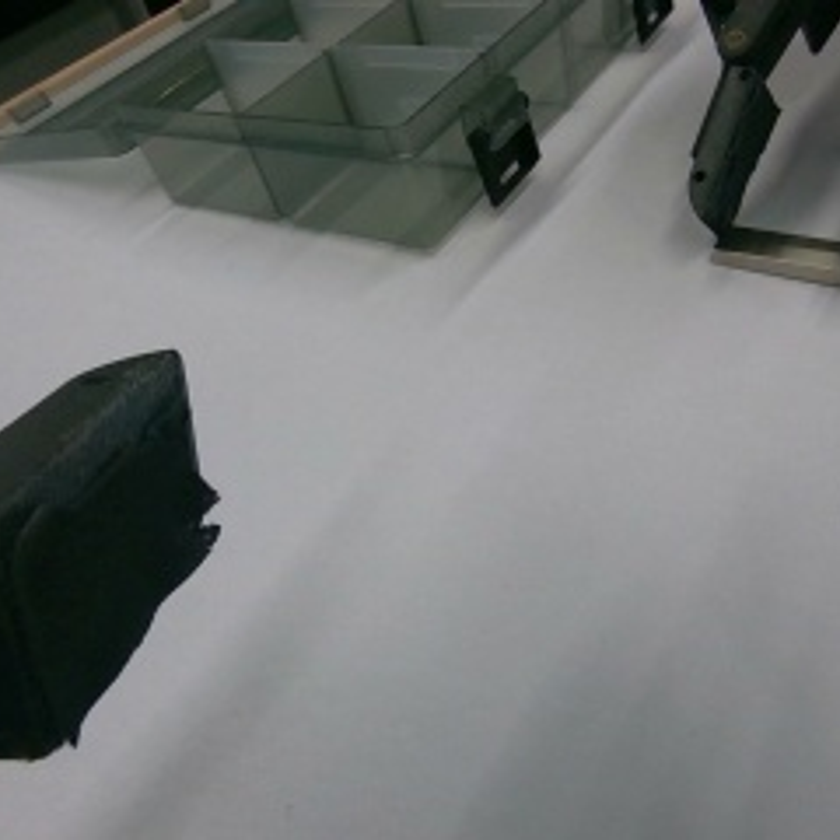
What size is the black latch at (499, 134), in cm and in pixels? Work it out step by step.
Physical size ≈ 3.3 cm
Opposite edges: (487, 85), (513, 190)
Size in pixels = √((513 − 487)² + (190 − 85)²) = 108 px
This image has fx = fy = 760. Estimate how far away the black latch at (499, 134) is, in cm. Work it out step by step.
Distance from the camera = focal length × physical size / size in pixels = 760 × 3.3 / 108 = 23.2 cm
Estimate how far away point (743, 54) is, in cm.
19.6
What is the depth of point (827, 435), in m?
0.163
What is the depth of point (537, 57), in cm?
25.0
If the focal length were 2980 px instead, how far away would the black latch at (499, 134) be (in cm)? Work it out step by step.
Distance from the camera = focal length × physical size / size in pixels = 2980 × 3.3 / 108 = 91.1 cm
